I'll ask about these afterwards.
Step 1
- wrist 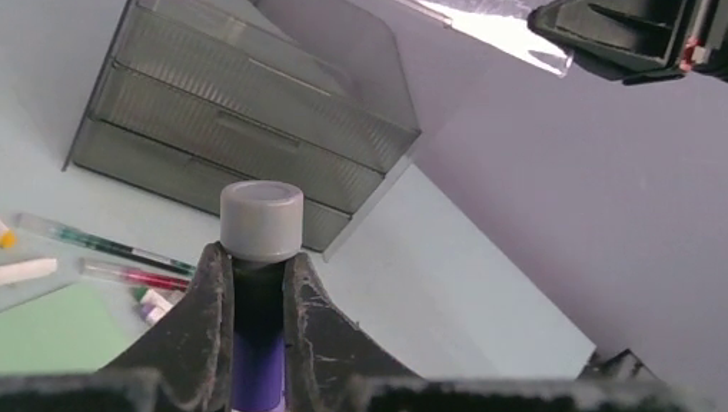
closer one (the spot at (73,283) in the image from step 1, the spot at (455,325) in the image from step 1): The spot at (73,283) in the image from step 1
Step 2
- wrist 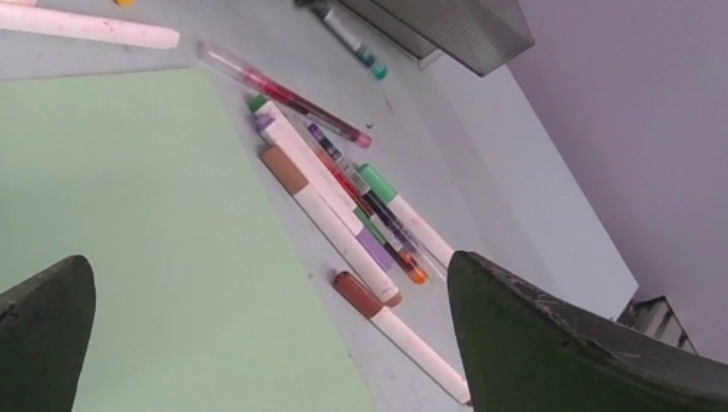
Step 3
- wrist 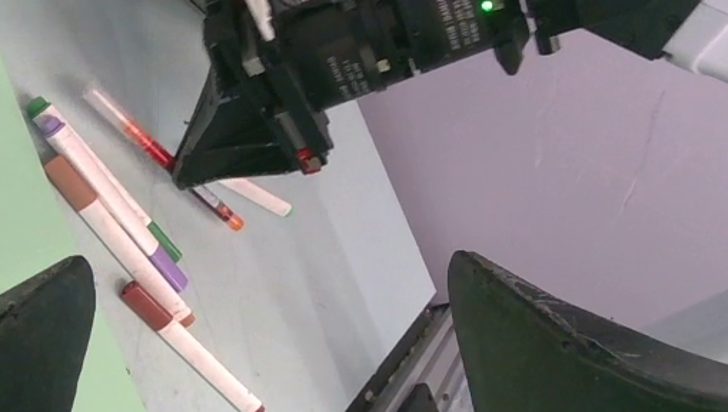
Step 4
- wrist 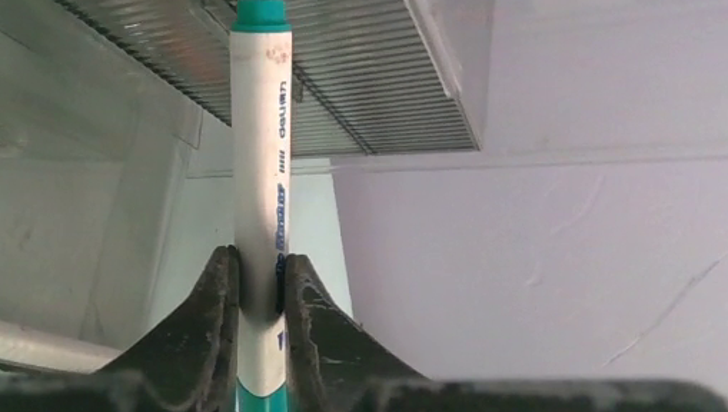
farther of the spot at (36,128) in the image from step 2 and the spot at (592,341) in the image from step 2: The spot at (36,128) in the image from step 2
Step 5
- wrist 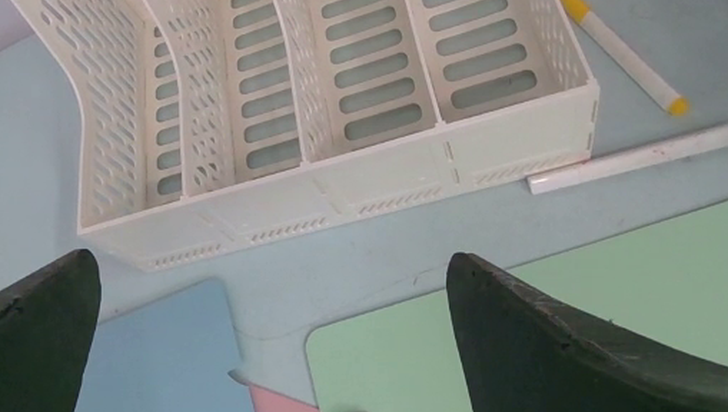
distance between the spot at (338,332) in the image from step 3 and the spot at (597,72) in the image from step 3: 430 mm
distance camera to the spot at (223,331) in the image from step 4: 93 mm
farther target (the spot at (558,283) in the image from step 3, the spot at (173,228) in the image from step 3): The spot at (558,283) in the image from step 3
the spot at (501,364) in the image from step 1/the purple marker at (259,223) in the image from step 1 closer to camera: The purple marker at (259,223) in the image from step 1
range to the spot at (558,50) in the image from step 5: 391 mm
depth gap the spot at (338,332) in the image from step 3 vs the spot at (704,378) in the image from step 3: 446 mm
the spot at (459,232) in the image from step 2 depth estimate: 498 mm
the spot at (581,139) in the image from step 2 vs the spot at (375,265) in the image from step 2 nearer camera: The spot at (375,265) in the image from step 2
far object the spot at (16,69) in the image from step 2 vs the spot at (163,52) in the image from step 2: The spot at (163,52) in the image from step 2
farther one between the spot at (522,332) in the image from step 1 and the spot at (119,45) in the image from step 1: The spot at (522,332) in the image from step 1
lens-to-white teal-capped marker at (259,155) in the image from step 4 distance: 123 mm
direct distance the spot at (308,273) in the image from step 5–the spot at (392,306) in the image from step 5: 64 mm
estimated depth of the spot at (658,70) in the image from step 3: 707 mm
